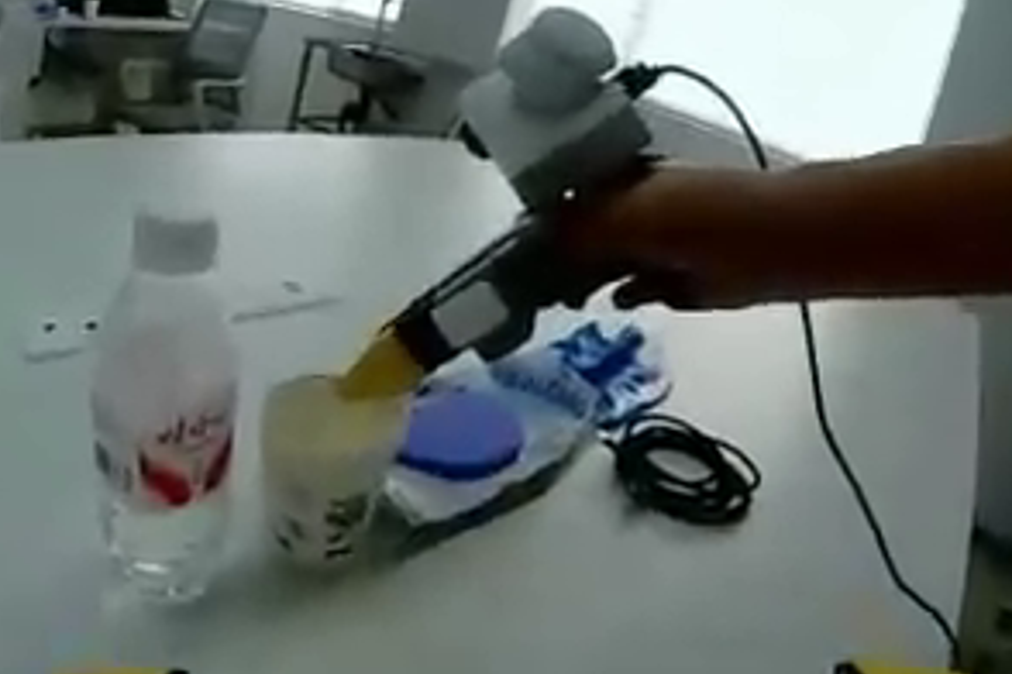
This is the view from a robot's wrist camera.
- For a 4 cm opening, is the cup seen at (328, 448) narrow enough? Format: JSON
- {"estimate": false}
- Estimate how far from the lens the cup seen at (328, 448) is. Answer in cm. Format: JSON
- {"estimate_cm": 30.5}
